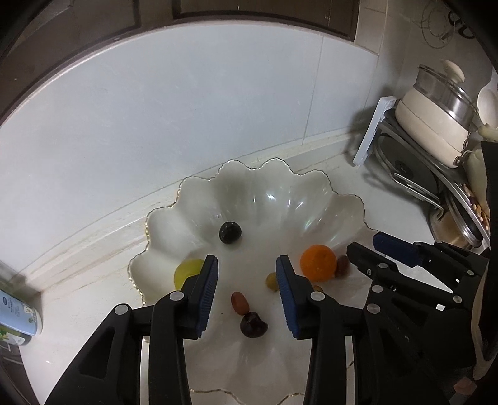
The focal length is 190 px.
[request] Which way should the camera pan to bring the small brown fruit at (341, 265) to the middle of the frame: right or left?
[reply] right
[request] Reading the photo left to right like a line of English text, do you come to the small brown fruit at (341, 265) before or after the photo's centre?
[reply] after
